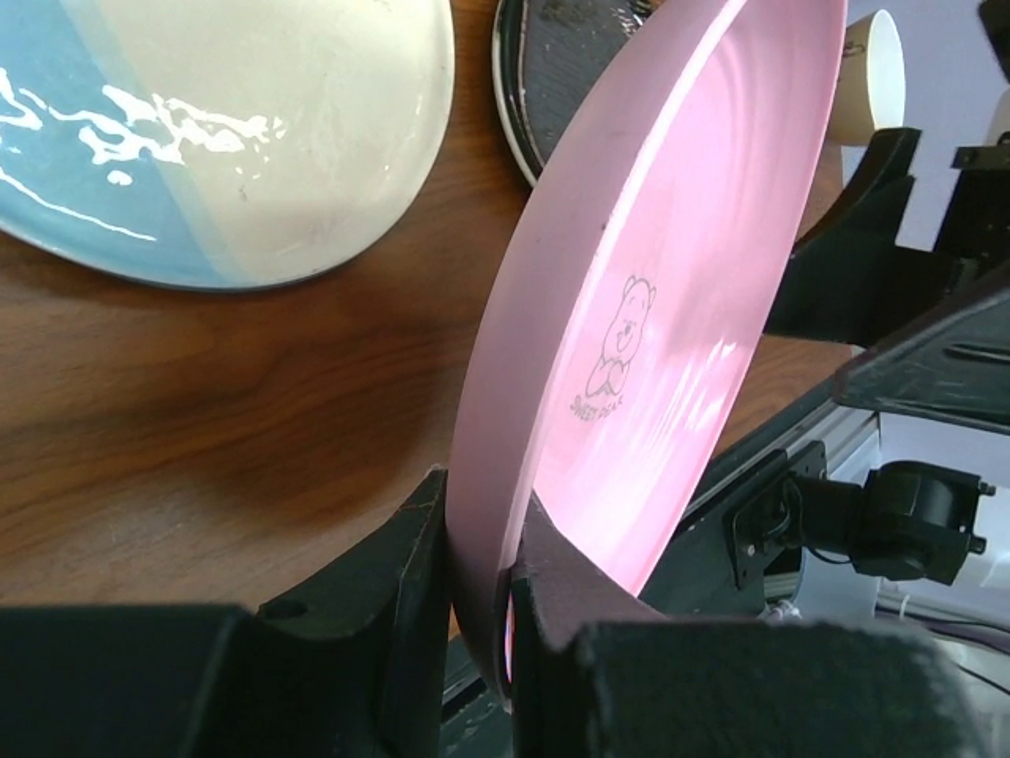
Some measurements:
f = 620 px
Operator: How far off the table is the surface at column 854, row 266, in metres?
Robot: 0.143
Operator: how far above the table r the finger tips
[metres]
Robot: 0.129
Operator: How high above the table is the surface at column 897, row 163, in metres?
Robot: 0.160
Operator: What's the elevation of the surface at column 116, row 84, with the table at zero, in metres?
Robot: 0.027
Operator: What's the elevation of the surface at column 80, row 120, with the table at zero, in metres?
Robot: 0.028
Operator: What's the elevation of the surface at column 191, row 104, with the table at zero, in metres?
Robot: 0.026
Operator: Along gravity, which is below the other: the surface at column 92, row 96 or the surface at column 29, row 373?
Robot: surface at column 29, row 373
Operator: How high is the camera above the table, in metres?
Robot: 0.240
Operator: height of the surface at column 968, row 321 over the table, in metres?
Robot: 0.201
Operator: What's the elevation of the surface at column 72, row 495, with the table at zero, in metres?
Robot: 0.000
